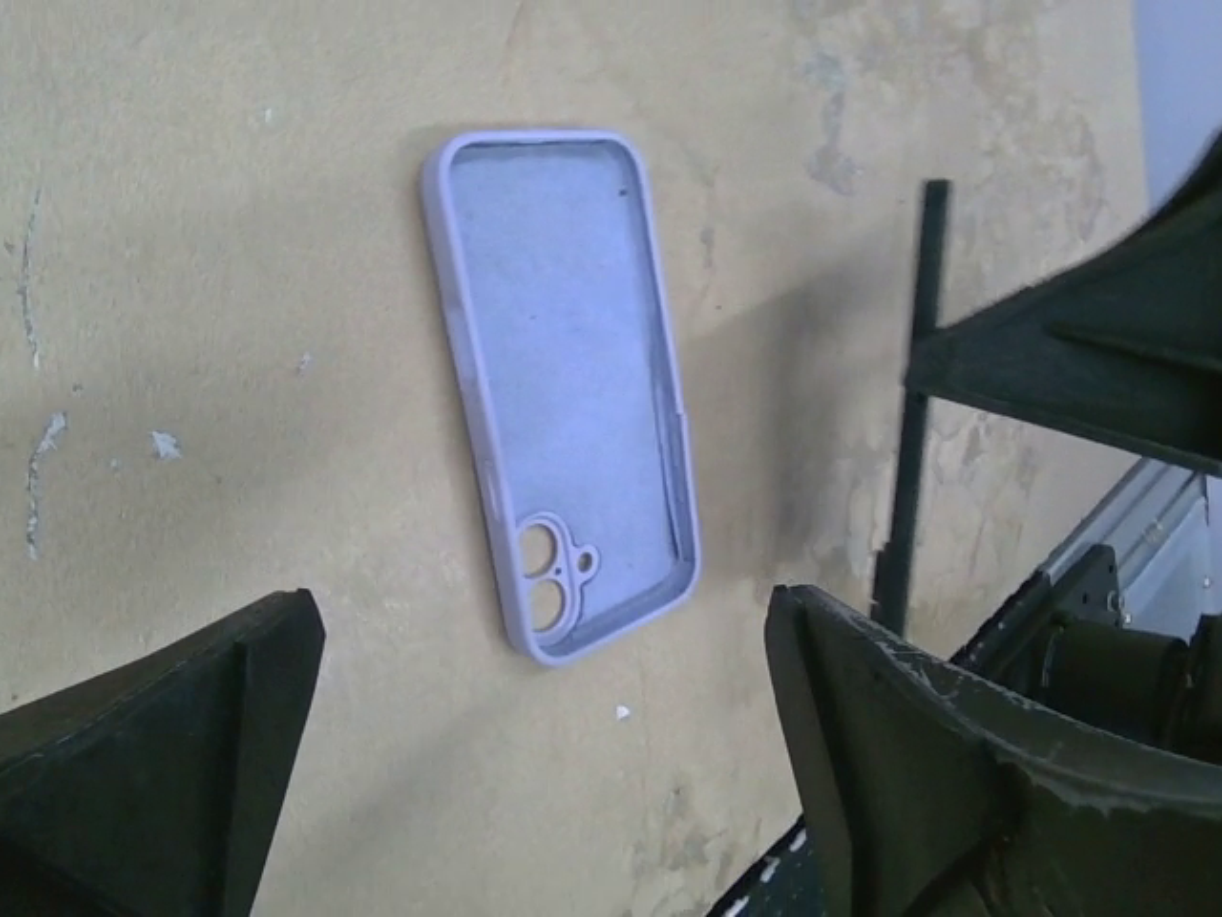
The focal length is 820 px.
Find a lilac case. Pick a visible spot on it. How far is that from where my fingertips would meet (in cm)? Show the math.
Where the fingertips would meet: pixel (545, 605), depth ~ 14.8 cm
Lilac case: pixel (539, 228), depth ~ 24.0 cm
Forward = object depth - fingertip depth = 24.0 - 14.8 = 9.2 cm
Right of the fingertips ~ -0.7 cm
Down from the fingertips ~ -9.4 cm
Total distance = sqrt(forward**2 + right**2 + down**2) = sqrt(9.2**2 + (-0.7)**2 + (-9.4)**2) = 13.2 cm
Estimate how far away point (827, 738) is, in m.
0.12
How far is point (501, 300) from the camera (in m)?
0.23
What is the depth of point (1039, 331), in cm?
20.6
